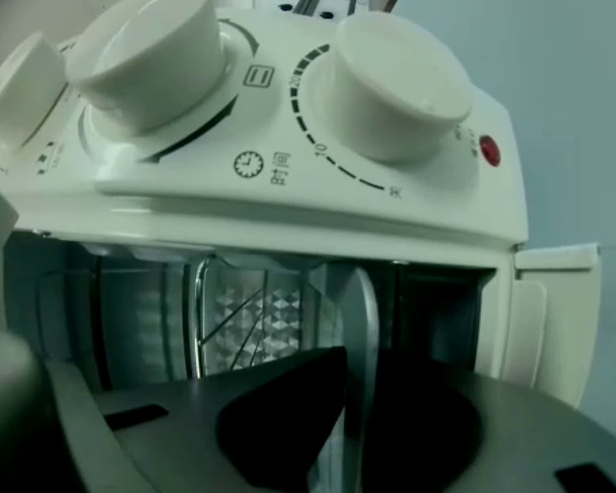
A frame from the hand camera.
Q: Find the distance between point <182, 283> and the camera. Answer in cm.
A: 22.5 centimetres
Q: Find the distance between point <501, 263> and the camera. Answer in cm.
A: 5.4 centimetres
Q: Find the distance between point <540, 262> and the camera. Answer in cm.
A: 4.2 centimetres
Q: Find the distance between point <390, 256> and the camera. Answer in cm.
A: 5.7 centimetres
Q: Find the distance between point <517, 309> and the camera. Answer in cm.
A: 4.8 centimetres
